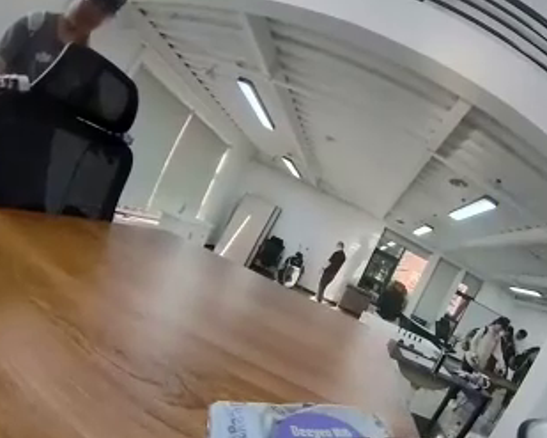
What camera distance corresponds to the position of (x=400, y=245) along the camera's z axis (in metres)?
4.059

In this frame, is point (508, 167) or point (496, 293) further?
point (496, 293)

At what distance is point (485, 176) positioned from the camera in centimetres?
254.6

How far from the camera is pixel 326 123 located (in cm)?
386.7

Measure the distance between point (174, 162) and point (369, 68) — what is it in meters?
3.709

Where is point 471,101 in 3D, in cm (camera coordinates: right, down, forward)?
(126.6, -92.5, 155.9)

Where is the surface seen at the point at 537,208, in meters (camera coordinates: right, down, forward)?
(2.987, -0.374, 2.224)

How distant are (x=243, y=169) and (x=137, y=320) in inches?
195.89

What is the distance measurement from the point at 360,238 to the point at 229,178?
2621mm

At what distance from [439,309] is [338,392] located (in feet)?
14.171

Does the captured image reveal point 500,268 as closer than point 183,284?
No

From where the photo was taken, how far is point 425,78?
77.80 inches

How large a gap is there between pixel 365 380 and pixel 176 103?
16.743 feet

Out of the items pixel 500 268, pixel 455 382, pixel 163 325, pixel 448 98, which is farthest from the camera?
pixel 500 268

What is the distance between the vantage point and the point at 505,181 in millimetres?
2333

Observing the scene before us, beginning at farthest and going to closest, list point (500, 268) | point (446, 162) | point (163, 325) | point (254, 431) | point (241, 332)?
point (500, 268) > point (446, 162) > point (241, 332) > point (163, 325) > point (254, 431)

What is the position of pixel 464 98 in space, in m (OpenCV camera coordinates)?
(1.218, -0.944, 1.580)

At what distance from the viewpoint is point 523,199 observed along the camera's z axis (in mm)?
2313

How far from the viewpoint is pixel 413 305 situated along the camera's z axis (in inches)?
150.41

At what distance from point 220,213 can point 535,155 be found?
4.769 meters

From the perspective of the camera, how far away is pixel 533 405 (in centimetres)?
91.1

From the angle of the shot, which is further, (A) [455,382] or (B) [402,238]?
(B) [402,238]

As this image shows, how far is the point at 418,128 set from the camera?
103.81 inches
